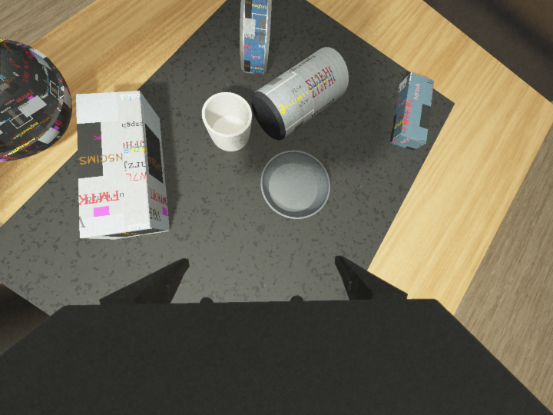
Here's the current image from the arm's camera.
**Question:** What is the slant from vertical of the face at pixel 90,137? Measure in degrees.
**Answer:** 90 deg

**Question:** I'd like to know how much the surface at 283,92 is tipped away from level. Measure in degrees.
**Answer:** 1 deg

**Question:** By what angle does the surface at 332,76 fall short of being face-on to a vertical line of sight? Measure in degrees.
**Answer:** 30 deg

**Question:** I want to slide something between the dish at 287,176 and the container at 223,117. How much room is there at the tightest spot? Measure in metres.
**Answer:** 0.042 meters

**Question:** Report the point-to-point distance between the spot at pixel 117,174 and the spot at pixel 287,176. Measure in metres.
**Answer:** 0.194 meters

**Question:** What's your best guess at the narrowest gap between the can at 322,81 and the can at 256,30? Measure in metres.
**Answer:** 0.024 meters

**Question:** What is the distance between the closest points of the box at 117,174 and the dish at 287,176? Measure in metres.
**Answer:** 0.120 meters

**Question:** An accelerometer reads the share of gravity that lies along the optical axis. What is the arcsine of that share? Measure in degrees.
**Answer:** 78 deg

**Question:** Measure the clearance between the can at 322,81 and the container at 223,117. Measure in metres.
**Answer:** 0.010 meters

